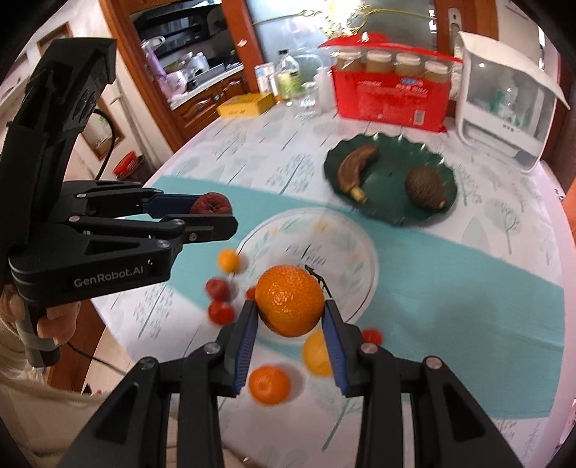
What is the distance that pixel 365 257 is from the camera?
0.28 meters

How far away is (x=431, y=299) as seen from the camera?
0.733 ft

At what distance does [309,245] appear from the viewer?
12.11 inches

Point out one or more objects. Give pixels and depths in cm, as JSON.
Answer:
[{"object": "large orange", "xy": [290, 301], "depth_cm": 10.5}]

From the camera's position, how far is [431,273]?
242mm

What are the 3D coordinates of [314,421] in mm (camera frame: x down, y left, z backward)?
(198, -29, -172)

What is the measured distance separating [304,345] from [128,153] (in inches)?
63.69

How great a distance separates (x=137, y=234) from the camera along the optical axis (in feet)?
0.30

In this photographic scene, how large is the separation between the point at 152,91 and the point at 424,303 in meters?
1.51

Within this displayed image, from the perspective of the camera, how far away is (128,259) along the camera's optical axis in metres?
0.07

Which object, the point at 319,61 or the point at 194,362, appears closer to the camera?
the point at 194,362

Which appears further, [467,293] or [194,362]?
[467,293]

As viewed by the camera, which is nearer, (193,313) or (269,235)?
(193,313)

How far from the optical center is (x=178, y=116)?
1.23m

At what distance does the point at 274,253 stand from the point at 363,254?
0.404 ft

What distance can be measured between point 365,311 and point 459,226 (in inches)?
8.15

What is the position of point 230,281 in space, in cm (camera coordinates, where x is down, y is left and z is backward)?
(6.5, 8.0, -29.9)

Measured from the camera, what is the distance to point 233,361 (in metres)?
0.07
